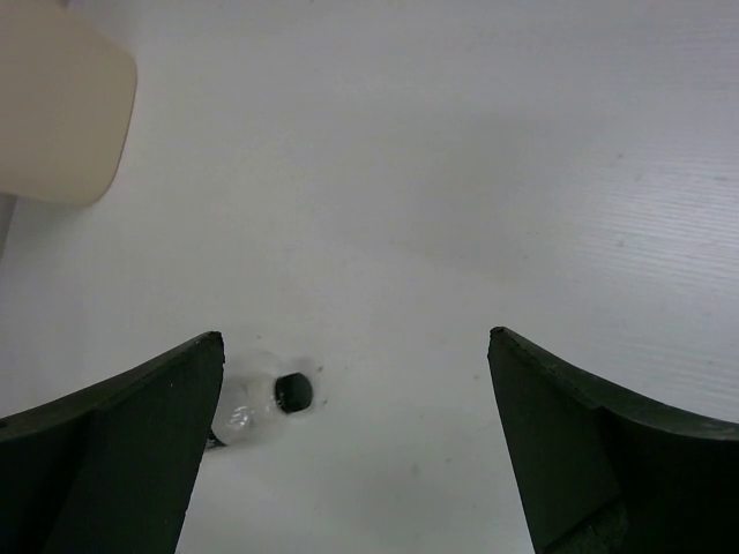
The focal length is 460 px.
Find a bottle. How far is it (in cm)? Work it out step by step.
Position in the image: (252, 403)
Edges: (252, 376), (263, 434)
Size in the image = sqrt((263 - 252)**2 + (434 - 376)**2) = 59 px
Physical size ~ 4.9 cm
Distance from the camera = focal length * physical size / size in the image = 460 * 4.9 / 59 = 38.2 cm
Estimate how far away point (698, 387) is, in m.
0.265
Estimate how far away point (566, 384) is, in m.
0.094
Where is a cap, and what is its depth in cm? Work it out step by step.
Position in the image: (293, 389)
Edges: (293, 373), (293, 412)
Size in the image = 412 - 373 = 39 px
Physical size ~ 3.0 cm
Distance from the camera = focal length * physical size / size in the image = 460 * 3.0 / 39 = 35.4 cm
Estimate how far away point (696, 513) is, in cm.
5.7
